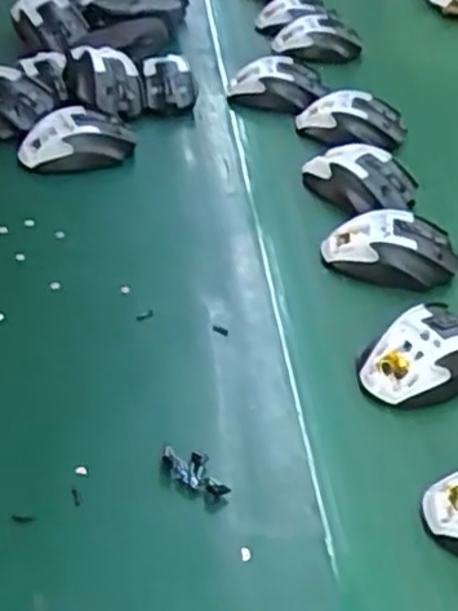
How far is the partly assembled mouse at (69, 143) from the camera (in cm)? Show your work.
Edge pixels: (18, 148), (135, 139)
Physical size: about 11.9 cm
Apparent size = sqrt((135 - 18)^2 + (148 - 139)^2) = 117 px
Focal length: about 810 px
Depth = focal length * physical size / apparent size = 810 * 11.9 / 117 = 82.4 cm
